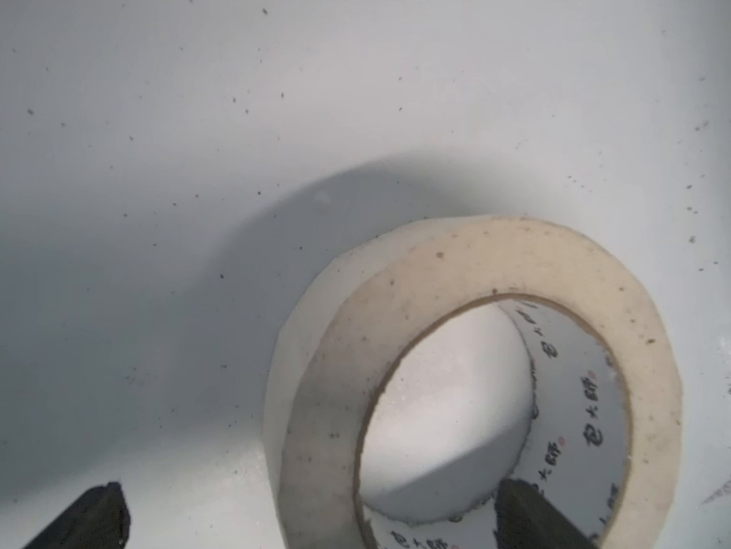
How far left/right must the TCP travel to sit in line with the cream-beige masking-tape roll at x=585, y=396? 0.080 m right, roughly.
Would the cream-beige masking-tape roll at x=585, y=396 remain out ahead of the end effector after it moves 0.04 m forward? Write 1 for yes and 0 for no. 0
